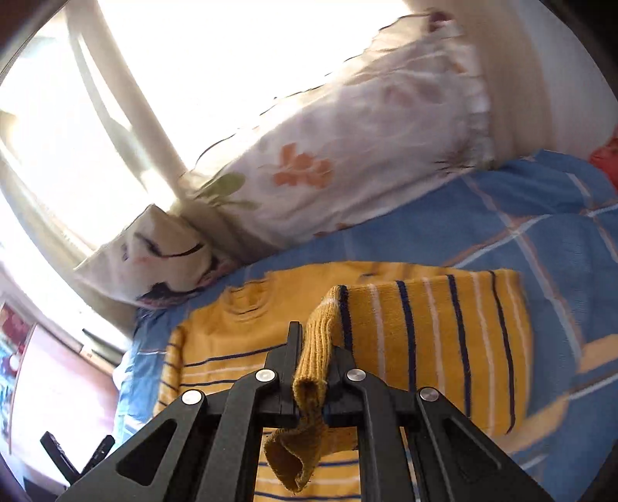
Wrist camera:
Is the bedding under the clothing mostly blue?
Yes, the bedding is mostly blue.
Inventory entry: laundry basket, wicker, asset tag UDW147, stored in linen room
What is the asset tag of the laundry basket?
UDW147
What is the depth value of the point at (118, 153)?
about 295 millimeters
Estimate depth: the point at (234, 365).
about 313 millimeters
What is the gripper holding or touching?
The gripper is pinching the sleeve of a yellow striped garment.
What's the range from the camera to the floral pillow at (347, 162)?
about 294 millimeters
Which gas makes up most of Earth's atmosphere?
Nitrogen makes up most of Earth's atmosphere.
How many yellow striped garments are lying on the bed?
There is one yellow striped garment on the bed.
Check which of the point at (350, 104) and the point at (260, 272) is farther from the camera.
the point at (260, 272)
